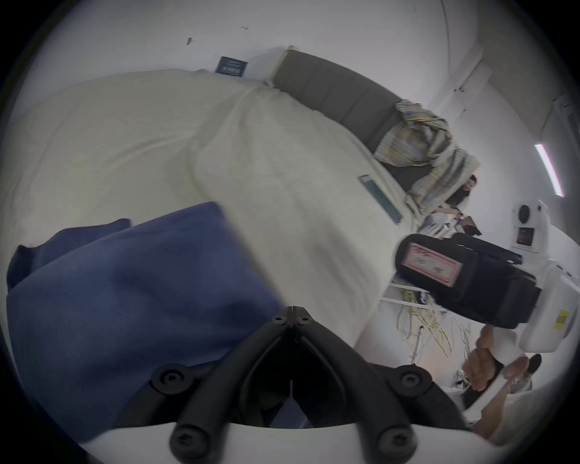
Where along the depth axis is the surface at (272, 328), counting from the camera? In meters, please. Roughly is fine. Somewhere near 0.08 meters.
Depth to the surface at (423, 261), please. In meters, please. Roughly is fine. 0.09 meters or so.
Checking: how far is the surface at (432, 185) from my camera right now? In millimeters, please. 437 millimeters, roughly.
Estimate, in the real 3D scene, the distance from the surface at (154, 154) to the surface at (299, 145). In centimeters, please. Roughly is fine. I'd say 28 centimeters.
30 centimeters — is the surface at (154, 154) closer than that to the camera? yes
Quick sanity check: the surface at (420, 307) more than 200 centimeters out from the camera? no
